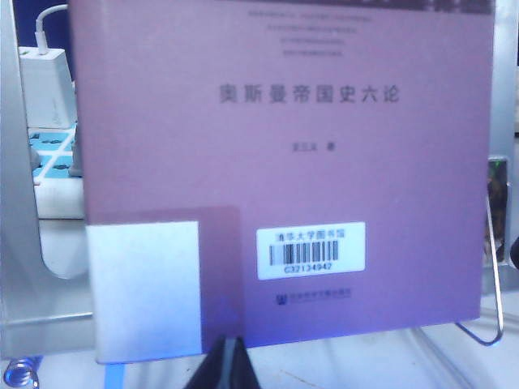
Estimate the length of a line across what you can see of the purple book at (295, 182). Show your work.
Actual span: about 14.8 cm
Edges: (84, 182), (486, 182)
Apparent span = 486 - 84 = 402 px
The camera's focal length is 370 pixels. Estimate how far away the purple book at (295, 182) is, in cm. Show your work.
Distance = focal length * actual span / apparent span = 370 * 14.8 / 402 = 13.6 cm
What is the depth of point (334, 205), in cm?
13.4
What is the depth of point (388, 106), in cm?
13.2
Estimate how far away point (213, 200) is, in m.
0.12
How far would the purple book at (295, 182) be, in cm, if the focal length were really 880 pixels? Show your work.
Distance = focal length * actual span / apparent span = 880 * 14.8 / 402 = 32.4 cm
